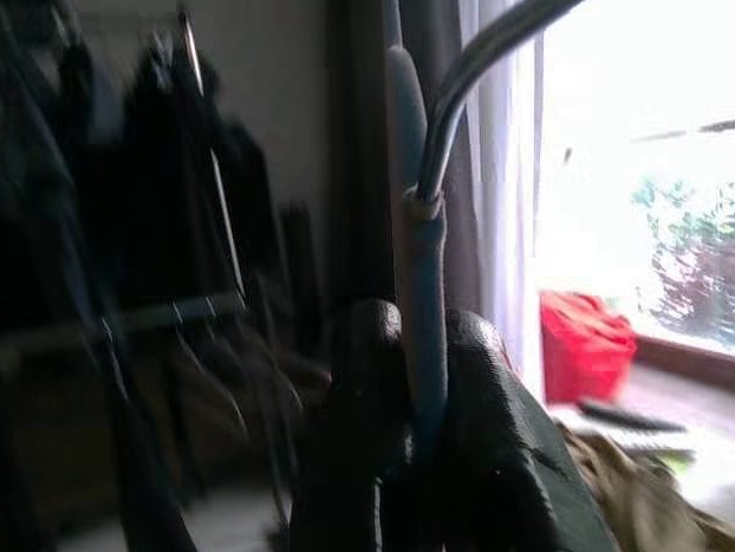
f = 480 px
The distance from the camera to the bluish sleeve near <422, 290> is 6.6cm.
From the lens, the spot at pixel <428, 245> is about 6.4cm away.
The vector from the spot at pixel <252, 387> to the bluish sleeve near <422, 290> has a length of 92.6cm.
